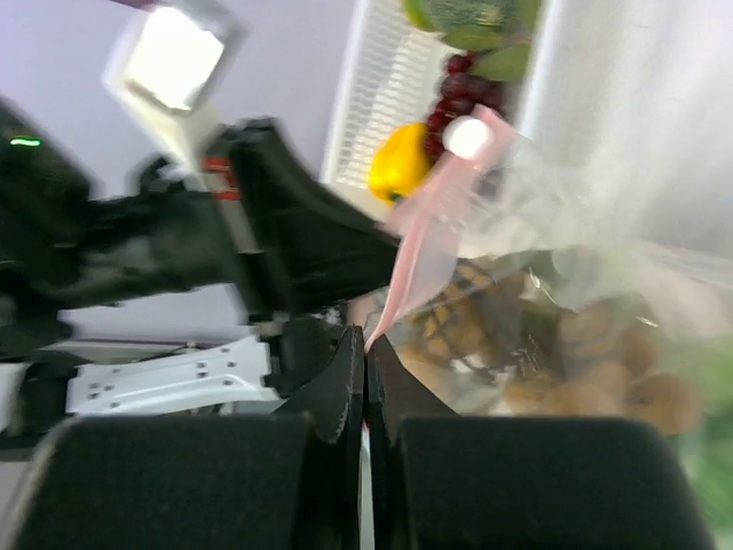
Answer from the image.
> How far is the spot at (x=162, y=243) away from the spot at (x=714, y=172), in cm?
35.8 cm.
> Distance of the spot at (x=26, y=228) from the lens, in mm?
188 mm.
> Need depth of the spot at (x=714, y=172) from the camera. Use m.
0.310 m.
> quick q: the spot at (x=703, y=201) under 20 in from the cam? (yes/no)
Yes.
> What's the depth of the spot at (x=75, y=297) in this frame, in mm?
230 mm.
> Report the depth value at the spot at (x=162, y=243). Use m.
0.218 m.
